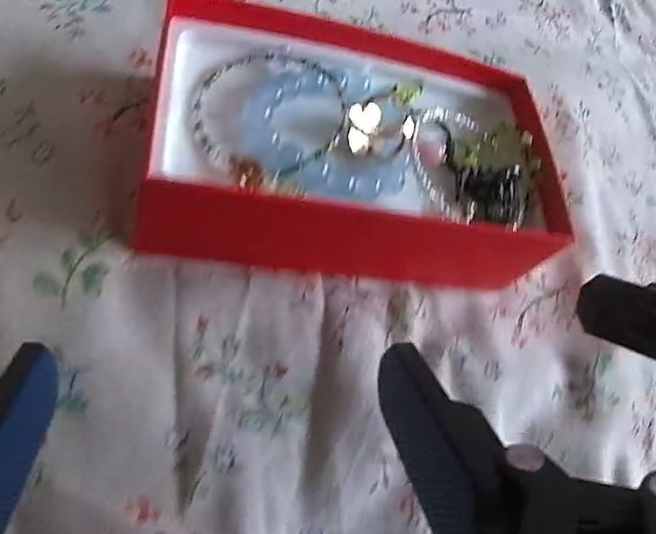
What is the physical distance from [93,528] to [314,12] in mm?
287

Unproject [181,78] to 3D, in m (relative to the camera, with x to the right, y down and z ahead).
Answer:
(-0.056, -0.074, 0.197)

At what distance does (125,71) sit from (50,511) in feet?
0.64

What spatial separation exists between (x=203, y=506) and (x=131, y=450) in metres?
0.03

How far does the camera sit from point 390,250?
0.21 m

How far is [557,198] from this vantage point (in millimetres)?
231

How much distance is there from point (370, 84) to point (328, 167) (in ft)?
0.18

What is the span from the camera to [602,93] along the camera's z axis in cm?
36.4

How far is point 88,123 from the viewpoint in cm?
21.3

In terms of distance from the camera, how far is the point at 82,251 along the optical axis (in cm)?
18.9

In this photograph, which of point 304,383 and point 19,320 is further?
point 304,383

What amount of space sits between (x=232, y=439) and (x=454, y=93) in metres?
0.18

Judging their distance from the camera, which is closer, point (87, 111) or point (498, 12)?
point (87, 111)

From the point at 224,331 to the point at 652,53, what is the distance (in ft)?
1.58

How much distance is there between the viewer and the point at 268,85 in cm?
20.9

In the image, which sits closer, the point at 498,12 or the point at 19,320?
the point at 19,320

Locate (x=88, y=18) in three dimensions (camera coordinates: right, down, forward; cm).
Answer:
(-11.9, -12.7, 23.4)

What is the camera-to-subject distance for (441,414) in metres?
0.10

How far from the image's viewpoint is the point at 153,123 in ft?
0.55

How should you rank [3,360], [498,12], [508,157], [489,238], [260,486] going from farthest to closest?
[498,12], [508,157], [489,238], [260,486], [3,360]

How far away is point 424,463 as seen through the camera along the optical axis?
9.7 centimetres

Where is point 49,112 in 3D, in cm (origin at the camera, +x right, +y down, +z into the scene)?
(-12.0, -6.7, 20.7)

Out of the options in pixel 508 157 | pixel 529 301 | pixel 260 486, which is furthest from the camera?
pixel 529 301
